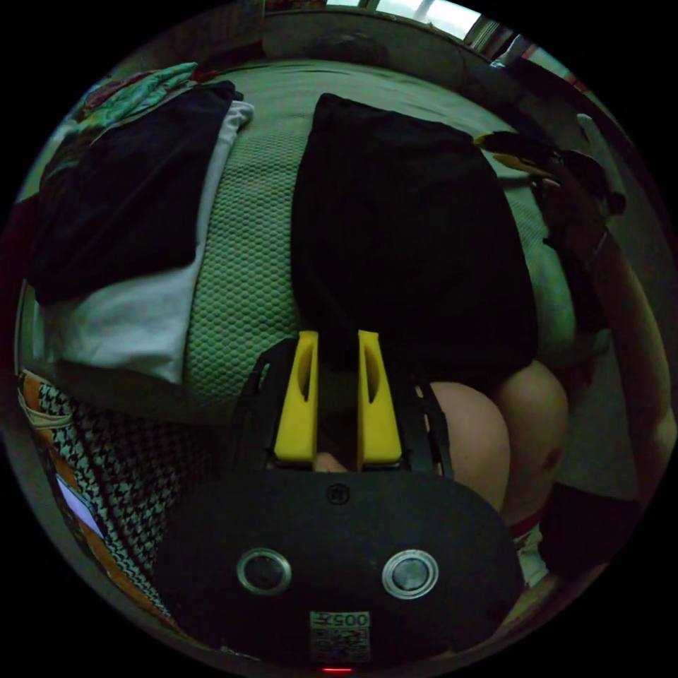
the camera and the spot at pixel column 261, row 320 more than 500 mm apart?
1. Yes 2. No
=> 2.
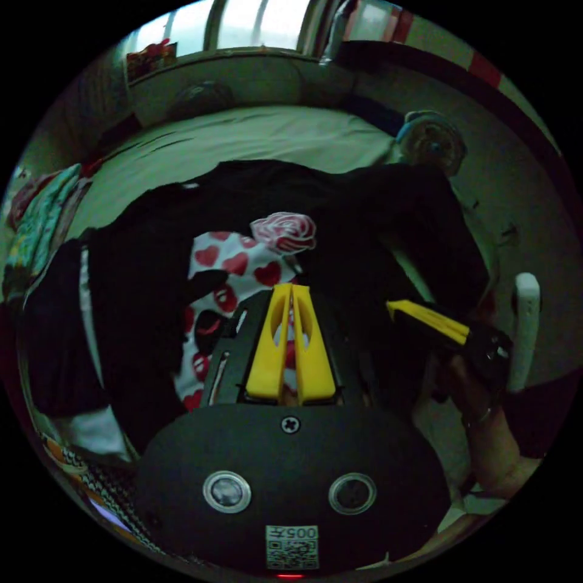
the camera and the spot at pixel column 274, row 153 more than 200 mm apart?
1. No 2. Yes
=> 2.
